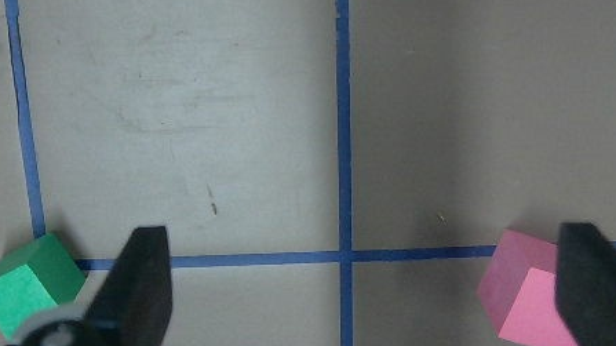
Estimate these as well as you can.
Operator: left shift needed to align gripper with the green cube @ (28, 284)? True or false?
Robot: True.
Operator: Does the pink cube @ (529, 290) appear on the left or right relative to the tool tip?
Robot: Right.
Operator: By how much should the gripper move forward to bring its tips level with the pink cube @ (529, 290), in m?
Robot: 0.270 m.
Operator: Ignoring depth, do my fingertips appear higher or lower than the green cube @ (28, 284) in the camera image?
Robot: Higher.
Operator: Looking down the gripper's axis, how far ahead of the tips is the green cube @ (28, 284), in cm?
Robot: 26.8 cm.
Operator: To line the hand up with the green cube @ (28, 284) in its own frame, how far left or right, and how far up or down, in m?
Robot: 0.223 m to the left, 0.166 m down.
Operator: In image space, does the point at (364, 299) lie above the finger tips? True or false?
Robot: False.
